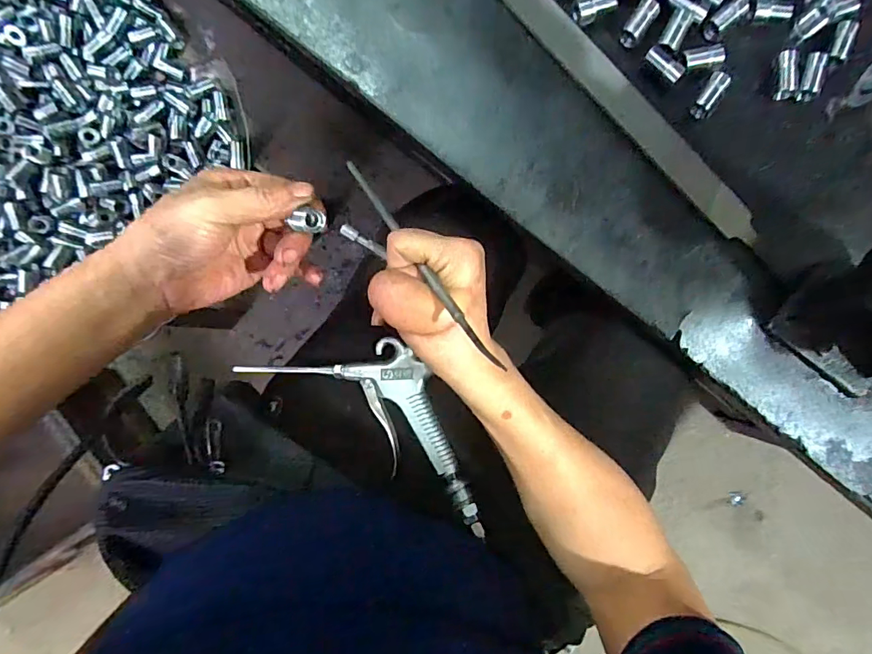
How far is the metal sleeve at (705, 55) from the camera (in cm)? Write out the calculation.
Edge pixels: (684, 61), (726, 54)
Actual size: about 2.7 cm
Apparent size = sqrt((726 - 684)^2 + (61 - 54)^2) = 43 px
Focal length: about 480 px
Depth = focal length * actual size / apparent size = 480 * 2.7 / 43 = 30.1 cm
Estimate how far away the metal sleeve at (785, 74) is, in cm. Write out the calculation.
Edge pixels: (788, 48), (785, 100)
Actual size: about 3.3 cm
Apparent size = sqrt((788 - 785)^2 + (100 - 48)^2) = 52 px
Depth = focal length * actual size / apparent size = 480 * 3.3 / 52 = 30.5 cm
